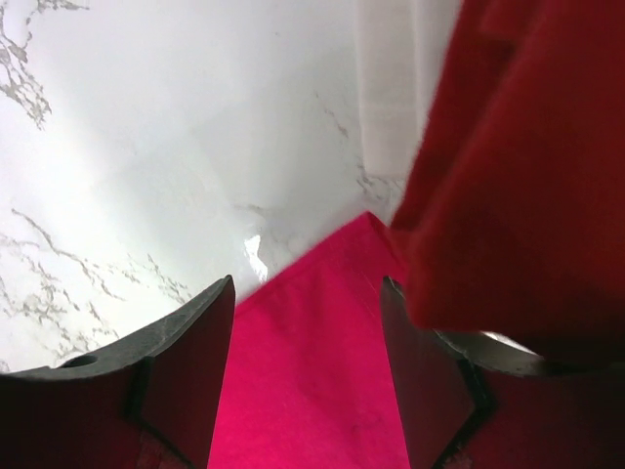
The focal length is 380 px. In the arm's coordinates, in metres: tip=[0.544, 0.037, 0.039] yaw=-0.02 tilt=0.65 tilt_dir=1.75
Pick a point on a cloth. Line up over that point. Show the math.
Cloth: at (307, 401)
Spot straight below the gripper: (313, 270)
Error right in the image ≈ -0.005 m
Error up in the image ≈ -0.069 m
Image right, in the arm's axes = (cos(yaw), sin(yaw)) = (cos(-0.02), sin(-0.02)) = (1.000, -0.020)
Image up, in the arm's axes = (-sin(yaw), cos(yaw)) = (0.020, 1.000)
Move = error right × image right + error up × image up = -0.005 × (1.000, -0.020) + (-0.069) × (0.020, 1.000) = (-0.006, -0.069) m
Target = tip + move = (0.544, 0.037) + (-0.006, -0.069) = (0.538, -0.032) m
Distance to move = √((-0.006)² + (-0.069)²) = 0.069 m
Lined up to begin with (within 0.02 m)? 0.069 ≥ 0.02, so no
